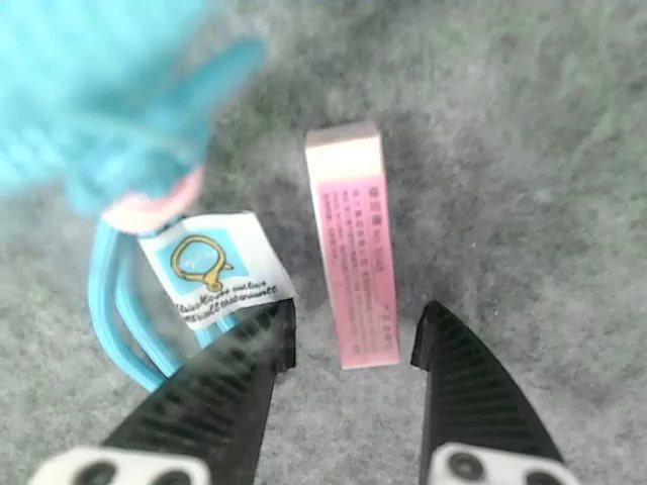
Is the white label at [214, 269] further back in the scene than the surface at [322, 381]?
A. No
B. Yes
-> A
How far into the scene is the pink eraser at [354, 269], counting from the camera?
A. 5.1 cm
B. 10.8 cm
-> B
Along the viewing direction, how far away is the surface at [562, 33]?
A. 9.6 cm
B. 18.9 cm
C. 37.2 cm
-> A
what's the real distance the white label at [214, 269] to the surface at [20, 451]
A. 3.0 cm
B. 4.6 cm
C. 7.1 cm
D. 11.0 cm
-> D
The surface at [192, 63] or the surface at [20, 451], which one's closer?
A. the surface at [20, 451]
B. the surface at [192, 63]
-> B
